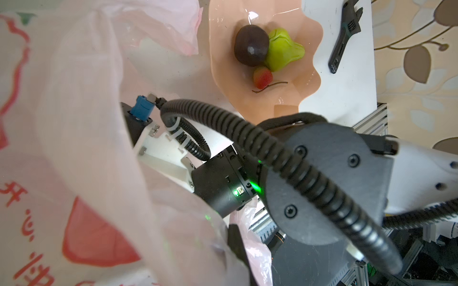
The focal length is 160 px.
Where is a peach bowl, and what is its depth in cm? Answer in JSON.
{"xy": [272, 14], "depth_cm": 31.1}
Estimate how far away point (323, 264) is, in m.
0.53
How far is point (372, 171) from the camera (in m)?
0.08
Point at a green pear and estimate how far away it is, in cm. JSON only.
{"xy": [287, 51], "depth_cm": 30.5}
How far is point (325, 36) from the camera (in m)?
0.41
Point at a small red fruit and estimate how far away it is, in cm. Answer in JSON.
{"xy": [263, 78], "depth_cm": 32.1}
